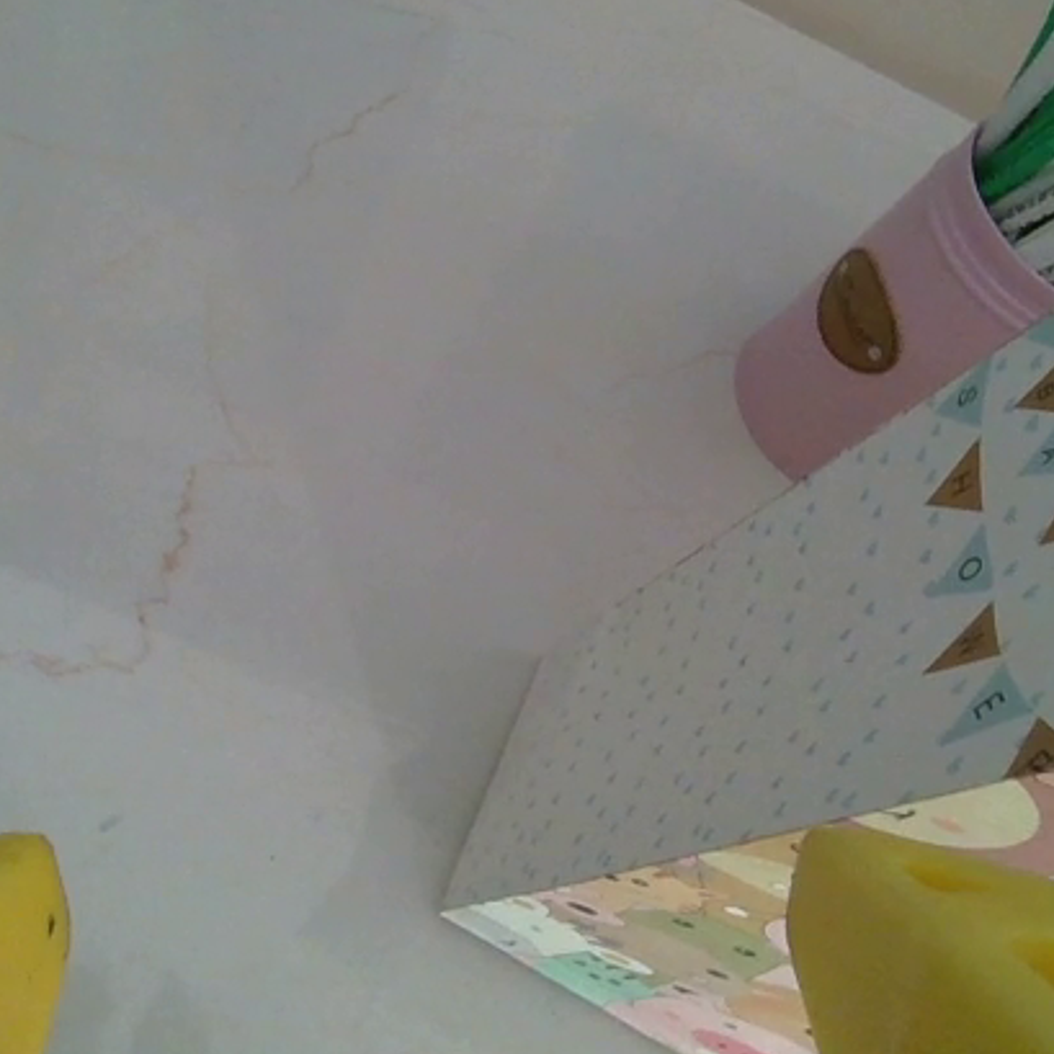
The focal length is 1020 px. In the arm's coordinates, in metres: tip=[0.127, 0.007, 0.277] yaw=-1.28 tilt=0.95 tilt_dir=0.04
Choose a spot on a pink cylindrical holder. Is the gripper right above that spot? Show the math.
Pink cylindrical holder: at (934, 292)
Where the gripper would land: (163, 973)
Gap right in the picture ≈ 0.260 m
Gap up in the picture ≈ 0.237 m
Picture right, in the arm's axes = (cos(yaw), sin(yaw)) = (cos(-1.28), sin(-1.28)) = (0.287, -0.958)
Picture up, in the arm's axes = (-sin(yaw), cos(yaw)) = (0.958, 0.287)
Move = gap right × picture right + gap up × picture up = 0.260 × (0.287, -0.958) + 0.237 × (0.958, 0.287) = (0.302, -0.181) m
Target = tip + move = (0.127, 0.007) + (0.302, -0.181) = (0.429, -0.174) m
Distance to move = √(0.302² + (-0.181)²) = 0.352 m
Lined up (within 0.02 m)? 0.352 ≥ 0.02, so no
